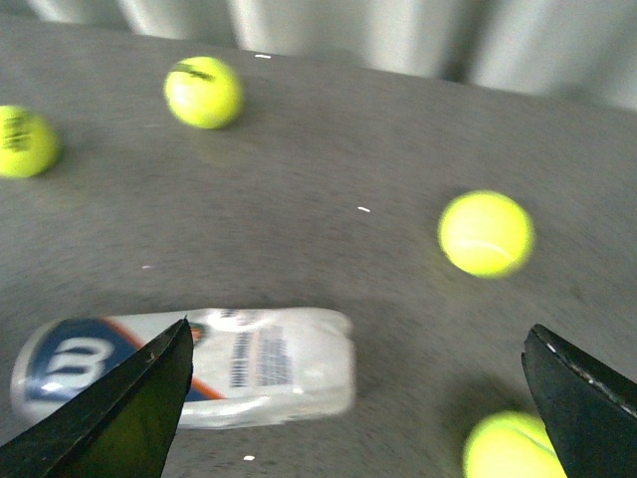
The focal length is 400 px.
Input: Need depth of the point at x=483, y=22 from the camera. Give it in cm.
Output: approximately 40.2 centimetres
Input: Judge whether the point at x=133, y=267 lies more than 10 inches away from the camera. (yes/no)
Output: yes
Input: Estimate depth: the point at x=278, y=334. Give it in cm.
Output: approximately 27.5 centimetres
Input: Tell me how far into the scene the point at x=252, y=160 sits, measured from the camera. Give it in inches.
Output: approximately 16.0 inches
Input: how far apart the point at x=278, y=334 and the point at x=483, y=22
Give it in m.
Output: approximately 0.373 metres
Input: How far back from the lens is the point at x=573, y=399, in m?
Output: approximately 0.082 metres
